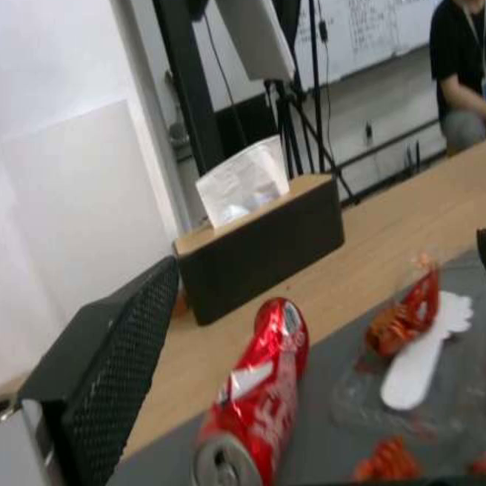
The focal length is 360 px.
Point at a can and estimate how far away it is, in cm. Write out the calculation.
Location: (258, 398)
Edges: (223, 387), (296, 410)
Apparent size = sqrt((296 - 223)**2 + (410 - 387)**2) = 77 px
Physical size ~ 5.5 cm
Depth = focal length * physical size / apparent size = 360 * 5.5 / 77 = 25.7 cm
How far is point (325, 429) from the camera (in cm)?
27.0
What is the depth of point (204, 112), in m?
0.676
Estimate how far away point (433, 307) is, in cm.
31.4
